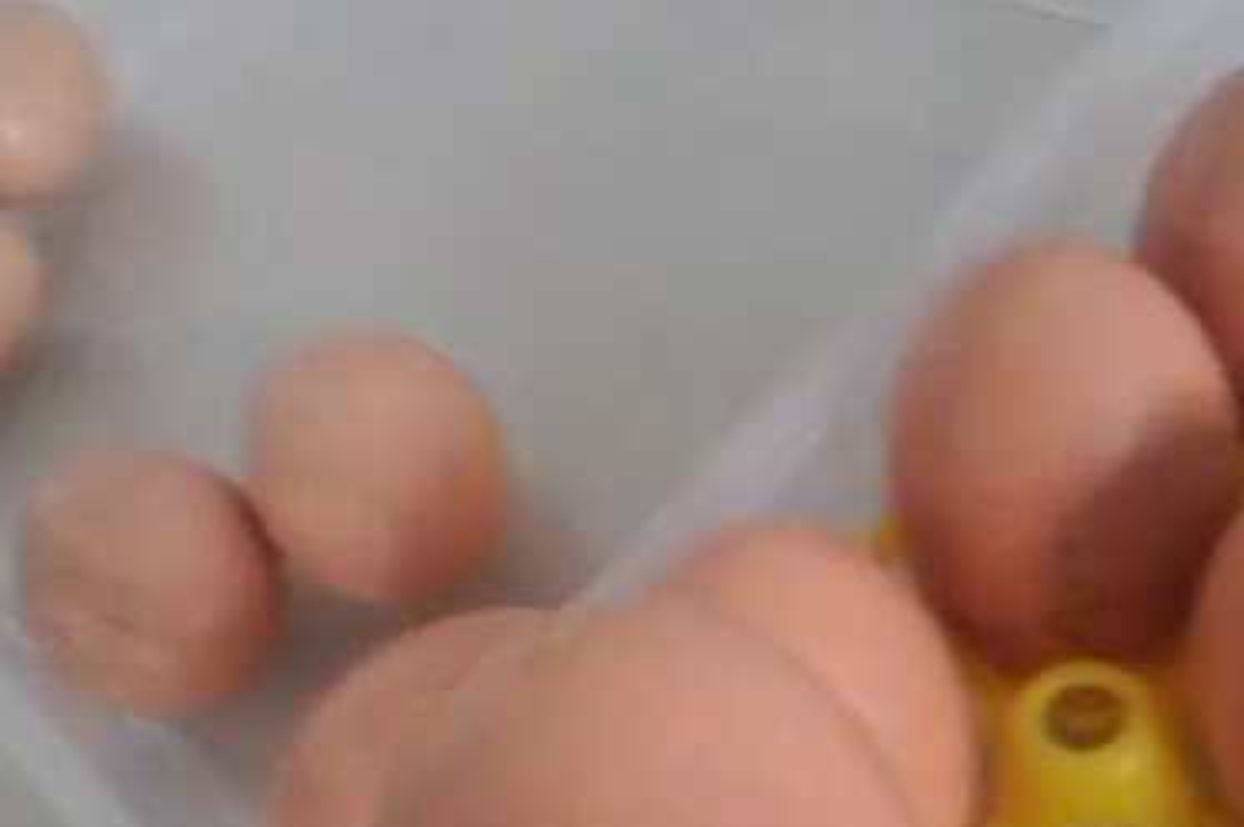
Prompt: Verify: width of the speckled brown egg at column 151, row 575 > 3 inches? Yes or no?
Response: No

